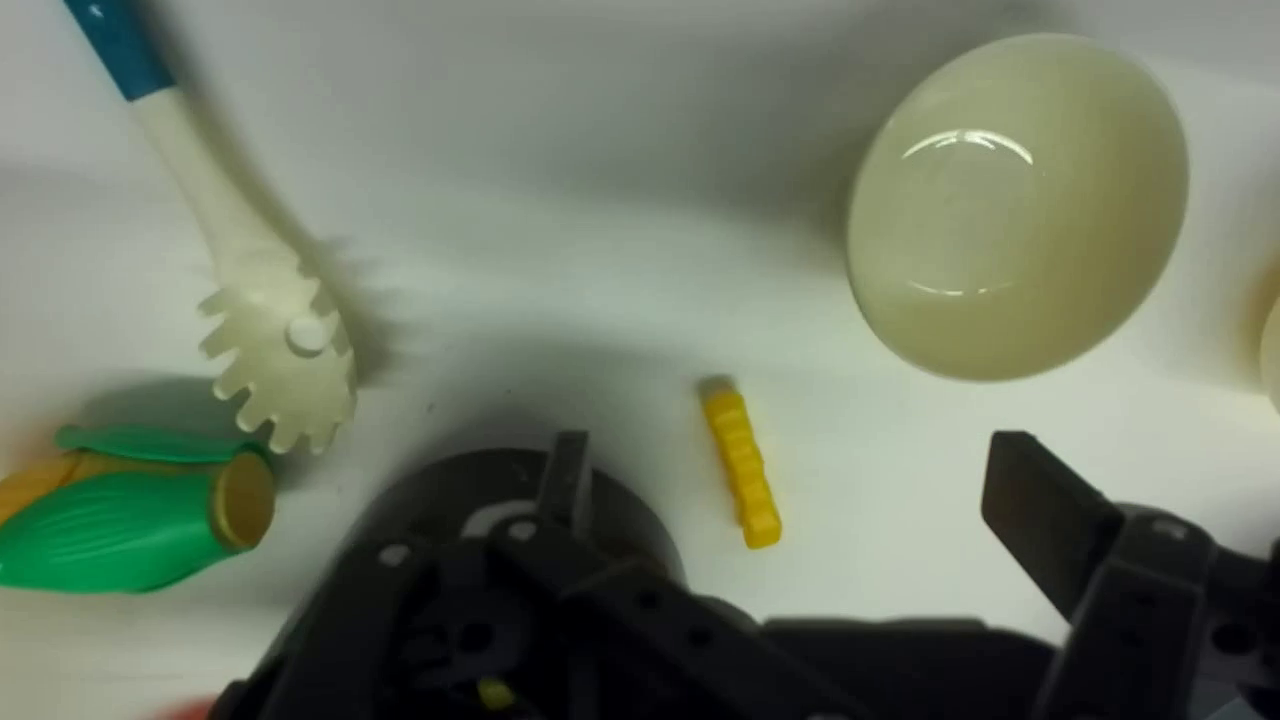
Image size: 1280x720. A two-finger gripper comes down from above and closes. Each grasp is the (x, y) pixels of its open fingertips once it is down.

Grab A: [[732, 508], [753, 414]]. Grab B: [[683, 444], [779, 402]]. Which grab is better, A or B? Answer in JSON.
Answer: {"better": "B", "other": "too_narrow"}

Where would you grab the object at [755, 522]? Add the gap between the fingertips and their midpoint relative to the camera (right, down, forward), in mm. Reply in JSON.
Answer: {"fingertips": [[690, 478], [795, 447]], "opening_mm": 34, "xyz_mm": [32, 32, 231]}

